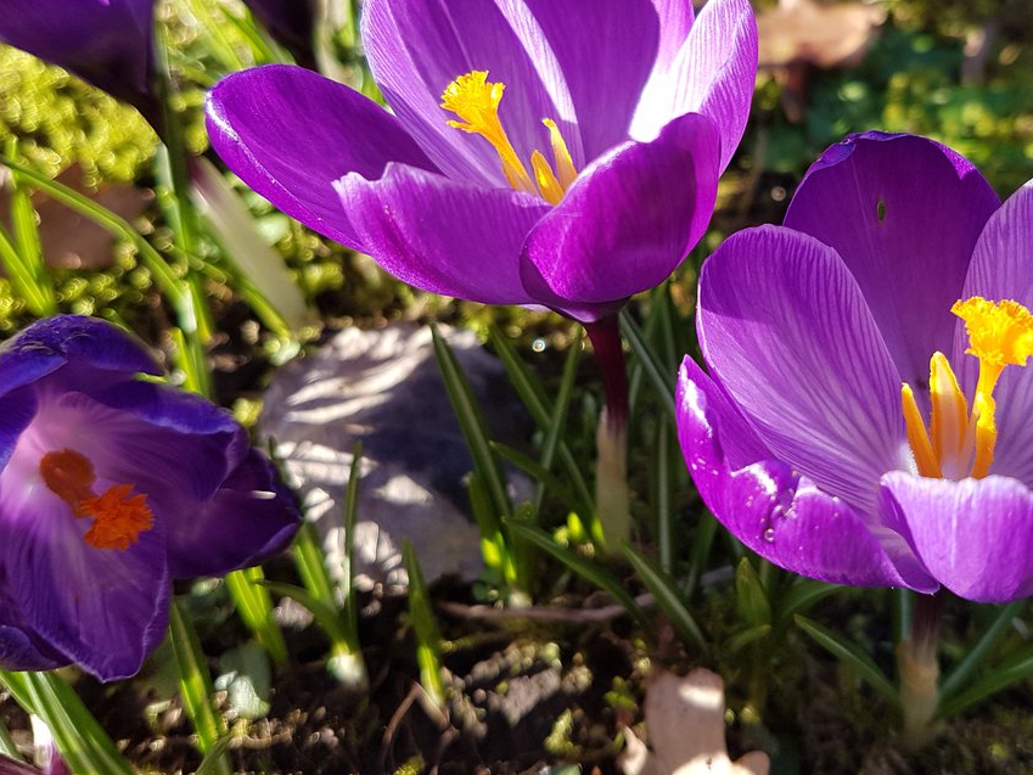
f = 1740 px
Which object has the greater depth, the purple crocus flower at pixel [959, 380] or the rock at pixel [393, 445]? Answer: rock
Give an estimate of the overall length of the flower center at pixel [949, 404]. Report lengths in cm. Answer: 2.5
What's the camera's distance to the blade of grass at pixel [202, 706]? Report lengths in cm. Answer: 24.2
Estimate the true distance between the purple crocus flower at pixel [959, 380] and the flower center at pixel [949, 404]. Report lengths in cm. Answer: 1.1
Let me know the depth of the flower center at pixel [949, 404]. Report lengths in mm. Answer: 226
